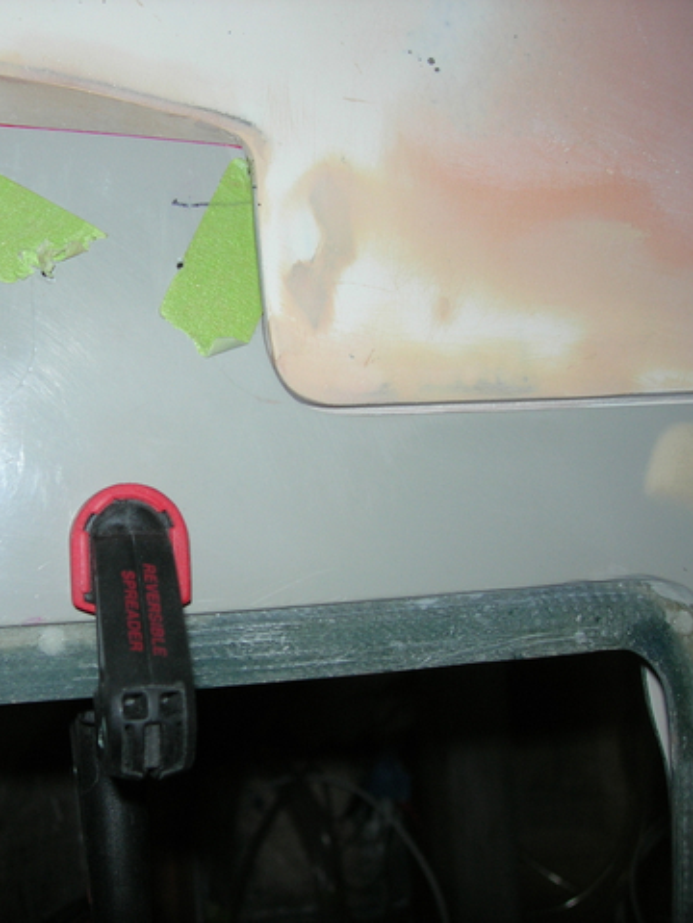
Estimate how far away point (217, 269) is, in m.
0.497
